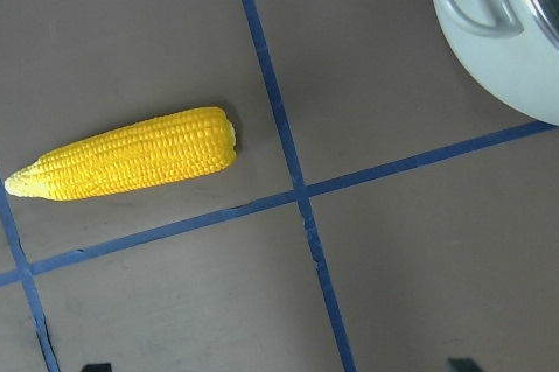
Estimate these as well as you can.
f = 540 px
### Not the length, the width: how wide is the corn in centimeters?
Best guess: 4.7 centimeters.

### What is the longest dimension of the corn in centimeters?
Around 18.6 centimeters long.

